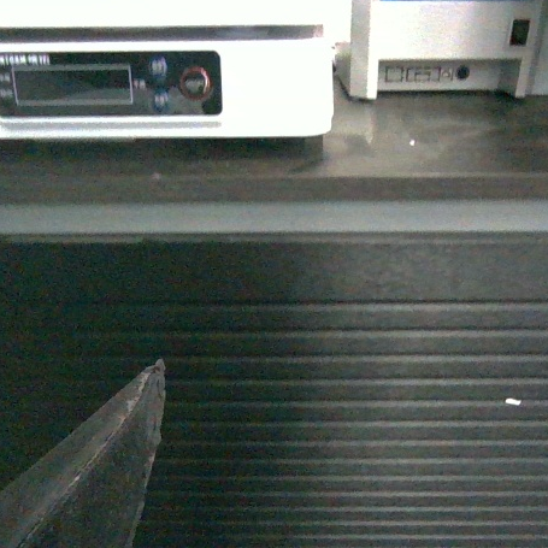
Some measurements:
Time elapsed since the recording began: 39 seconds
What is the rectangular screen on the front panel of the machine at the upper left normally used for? Displaying readings or settings
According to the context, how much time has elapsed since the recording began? 39 seconds have elapsed since the recording began.
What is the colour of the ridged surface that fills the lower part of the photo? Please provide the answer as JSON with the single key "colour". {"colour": "black"}
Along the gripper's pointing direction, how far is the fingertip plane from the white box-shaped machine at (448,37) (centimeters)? 40.1 cm.
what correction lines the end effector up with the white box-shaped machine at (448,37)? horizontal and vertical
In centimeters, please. Right by 10.6 cm, up by 3.2 cm.
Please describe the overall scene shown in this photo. The photo shows a dark, horizontally ridged surface, with a pale strip and a dark ledge beyond it. Two light-coloured machines stand on the ledge, and the one on the left has a dark control panel. A dark, pointed gripper finger extends into view from the lower left.
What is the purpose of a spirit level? A spirit level is used to check whether a surface is perfectly horizontal or vertical.
